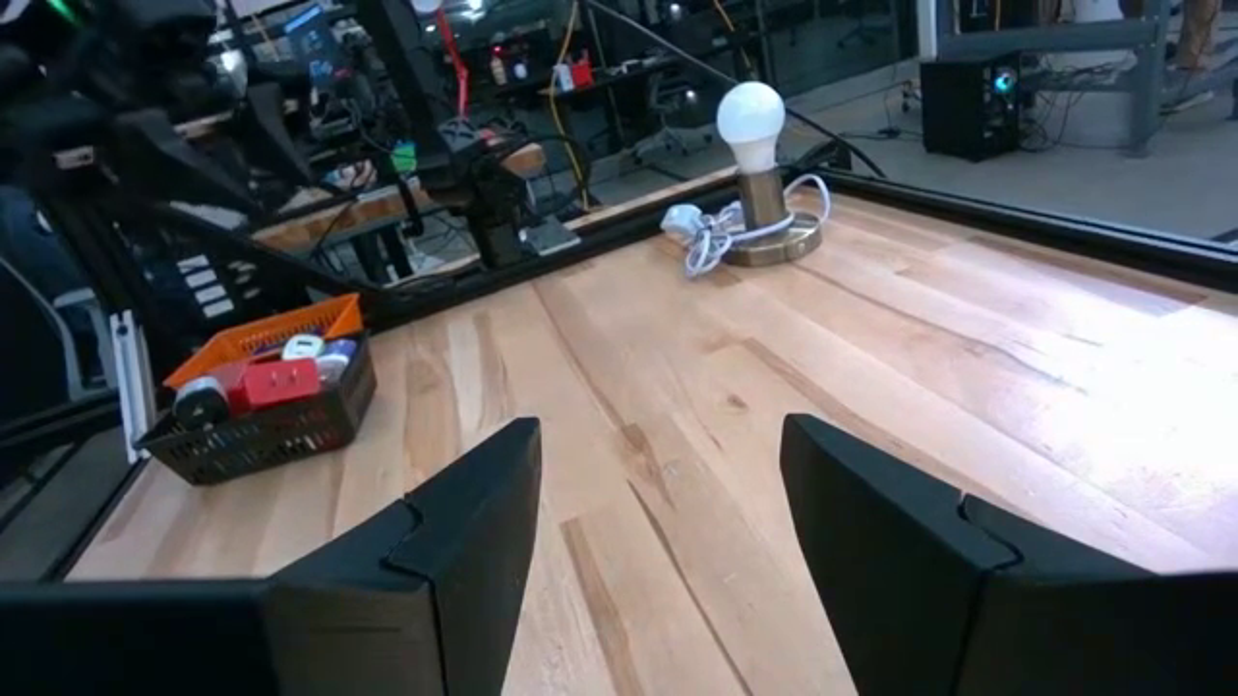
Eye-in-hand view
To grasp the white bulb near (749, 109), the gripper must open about 56 mm.
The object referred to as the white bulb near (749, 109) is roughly 82 mm long.
